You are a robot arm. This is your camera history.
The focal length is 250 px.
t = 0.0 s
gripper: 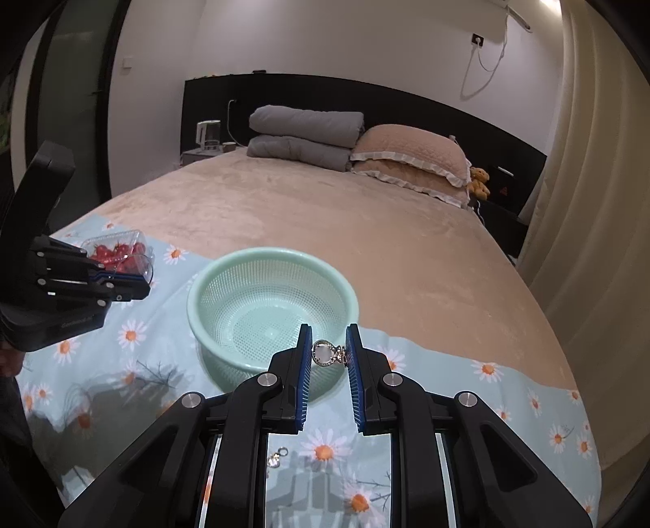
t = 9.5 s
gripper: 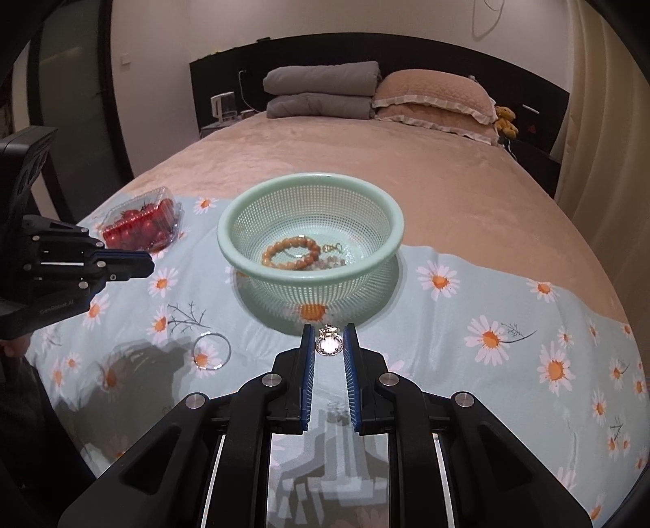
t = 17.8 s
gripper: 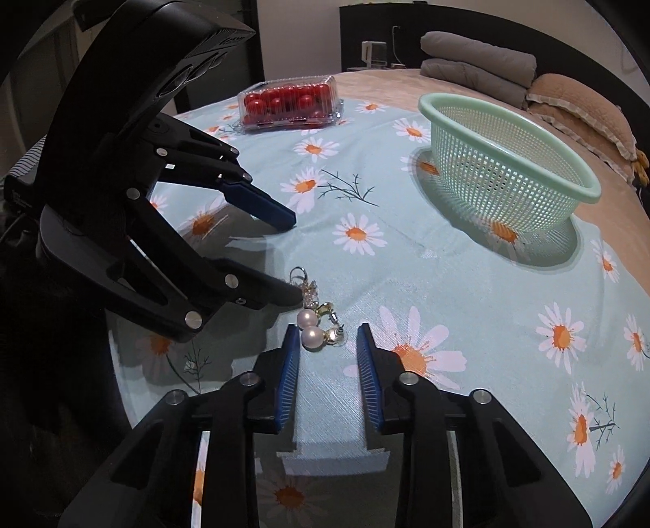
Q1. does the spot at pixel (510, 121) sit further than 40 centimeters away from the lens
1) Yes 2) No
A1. 2

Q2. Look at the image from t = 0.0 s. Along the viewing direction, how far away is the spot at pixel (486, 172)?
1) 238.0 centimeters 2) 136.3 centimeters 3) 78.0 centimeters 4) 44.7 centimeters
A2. 2

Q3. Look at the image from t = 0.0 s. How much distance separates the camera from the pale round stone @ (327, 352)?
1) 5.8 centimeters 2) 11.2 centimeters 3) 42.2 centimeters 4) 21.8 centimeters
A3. 2

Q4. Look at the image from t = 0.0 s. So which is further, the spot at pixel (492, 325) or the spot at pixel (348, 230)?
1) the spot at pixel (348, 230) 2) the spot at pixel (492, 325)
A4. 1

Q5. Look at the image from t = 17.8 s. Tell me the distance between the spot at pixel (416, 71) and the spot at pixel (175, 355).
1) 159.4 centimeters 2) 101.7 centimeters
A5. 1

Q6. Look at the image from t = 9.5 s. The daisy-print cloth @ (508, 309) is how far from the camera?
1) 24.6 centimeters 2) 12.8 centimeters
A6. 1

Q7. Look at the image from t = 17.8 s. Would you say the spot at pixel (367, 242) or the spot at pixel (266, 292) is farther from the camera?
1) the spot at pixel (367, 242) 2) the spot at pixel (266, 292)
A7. 1

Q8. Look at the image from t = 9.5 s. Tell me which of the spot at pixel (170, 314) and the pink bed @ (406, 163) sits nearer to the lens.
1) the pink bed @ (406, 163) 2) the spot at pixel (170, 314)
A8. 2

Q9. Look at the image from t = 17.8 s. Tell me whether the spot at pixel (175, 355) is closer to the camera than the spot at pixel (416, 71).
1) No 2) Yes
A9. 2

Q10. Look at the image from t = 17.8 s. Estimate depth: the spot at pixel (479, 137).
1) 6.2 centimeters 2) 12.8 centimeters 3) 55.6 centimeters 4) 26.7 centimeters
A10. 2

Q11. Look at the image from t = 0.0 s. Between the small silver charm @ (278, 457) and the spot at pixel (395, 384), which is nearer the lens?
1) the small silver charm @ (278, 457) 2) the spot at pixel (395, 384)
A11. 2

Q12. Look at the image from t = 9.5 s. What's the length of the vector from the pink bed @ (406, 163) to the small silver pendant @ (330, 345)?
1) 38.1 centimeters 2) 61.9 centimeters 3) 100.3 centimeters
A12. 2

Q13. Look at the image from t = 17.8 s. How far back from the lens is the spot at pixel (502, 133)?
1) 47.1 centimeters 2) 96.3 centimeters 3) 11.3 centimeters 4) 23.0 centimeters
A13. 4

